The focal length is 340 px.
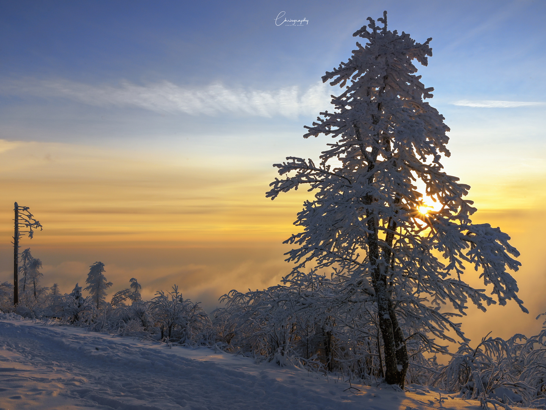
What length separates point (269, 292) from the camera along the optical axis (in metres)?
11.4

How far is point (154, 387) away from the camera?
7084 millimetres

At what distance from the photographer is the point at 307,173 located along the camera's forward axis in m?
8.07

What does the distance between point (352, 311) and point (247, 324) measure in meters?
4.83

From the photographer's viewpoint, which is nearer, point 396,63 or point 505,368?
point 396,63

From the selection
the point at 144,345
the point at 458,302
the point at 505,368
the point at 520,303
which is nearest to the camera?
the point at 520,303

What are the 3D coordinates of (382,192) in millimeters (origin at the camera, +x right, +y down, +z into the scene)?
(2297, -259, 6961)

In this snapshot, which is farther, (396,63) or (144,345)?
(144,345)

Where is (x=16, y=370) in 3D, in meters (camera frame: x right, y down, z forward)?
(-5.26, 3.40, 7.32)

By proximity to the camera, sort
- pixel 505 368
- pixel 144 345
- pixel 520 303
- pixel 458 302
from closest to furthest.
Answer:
pixel 520 303
pixel 458 302
pixel 505 368
pixel 144 345

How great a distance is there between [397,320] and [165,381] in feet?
17.7

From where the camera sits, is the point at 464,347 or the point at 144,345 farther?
the point at 144,345

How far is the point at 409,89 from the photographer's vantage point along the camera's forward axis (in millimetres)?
7924

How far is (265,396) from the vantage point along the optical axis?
6.85m

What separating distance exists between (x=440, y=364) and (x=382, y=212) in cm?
610

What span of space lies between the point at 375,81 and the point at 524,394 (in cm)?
778

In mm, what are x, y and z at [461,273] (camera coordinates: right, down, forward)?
(4025, 1444, 7006)

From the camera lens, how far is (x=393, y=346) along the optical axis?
769cm

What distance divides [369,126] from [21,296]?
45043mm

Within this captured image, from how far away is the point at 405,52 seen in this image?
7.87 meters

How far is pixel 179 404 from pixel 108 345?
6038mm

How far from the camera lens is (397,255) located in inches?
303

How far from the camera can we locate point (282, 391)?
23.2 ft
